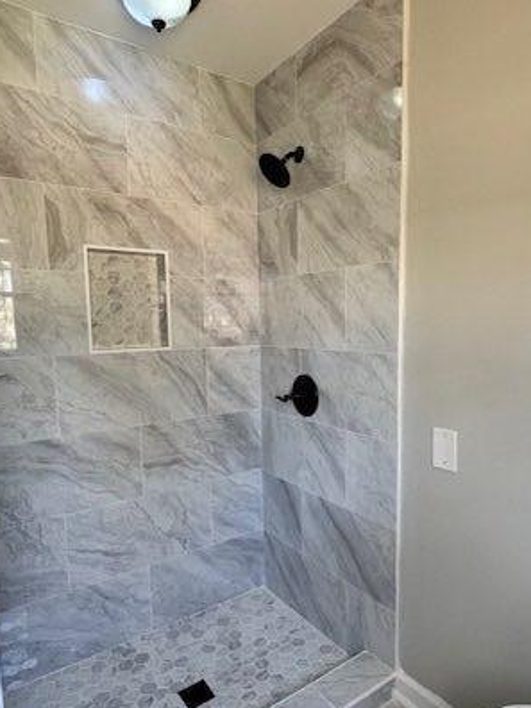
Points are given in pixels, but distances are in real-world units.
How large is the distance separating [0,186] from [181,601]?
1.80 meters

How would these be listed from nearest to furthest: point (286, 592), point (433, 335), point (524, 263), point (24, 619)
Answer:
1. point (524, 263)
2. point (433, 335)
3. point (24, 619)
4. point (286, 592)

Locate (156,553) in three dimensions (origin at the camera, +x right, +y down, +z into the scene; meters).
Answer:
(-0.46, 0.86, 1.93)

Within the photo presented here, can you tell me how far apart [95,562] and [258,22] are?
212 centimetres

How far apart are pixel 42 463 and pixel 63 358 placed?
0.39 m

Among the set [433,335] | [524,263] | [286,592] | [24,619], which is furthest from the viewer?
[286,592]

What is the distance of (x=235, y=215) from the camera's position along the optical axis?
2.05 m

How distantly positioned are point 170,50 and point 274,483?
1.86 metres

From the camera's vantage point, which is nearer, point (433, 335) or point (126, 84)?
point (433, 335)

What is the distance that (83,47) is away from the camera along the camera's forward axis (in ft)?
5.60

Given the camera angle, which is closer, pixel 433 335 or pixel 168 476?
pixel 433 335

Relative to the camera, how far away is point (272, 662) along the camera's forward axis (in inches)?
67.7

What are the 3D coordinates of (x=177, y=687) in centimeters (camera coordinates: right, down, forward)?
(-32, 123, 163)

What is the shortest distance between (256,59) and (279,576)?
89.4 inches

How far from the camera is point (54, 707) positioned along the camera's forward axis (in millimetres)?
1584

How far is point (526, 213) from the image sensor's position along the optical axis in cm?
110

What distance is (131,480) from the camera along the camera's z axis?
1858 millimetres

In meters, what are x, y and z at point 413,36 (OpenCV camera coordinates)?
(0.45, -0.95, 1.37)

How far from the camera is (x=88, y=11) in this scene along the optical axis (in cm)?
161

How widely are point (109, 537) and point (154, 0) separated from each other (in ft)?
6.05

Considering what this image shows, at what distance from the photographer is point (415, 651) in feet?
4.74

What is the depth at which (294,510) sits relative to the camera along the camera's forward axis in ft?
6.47
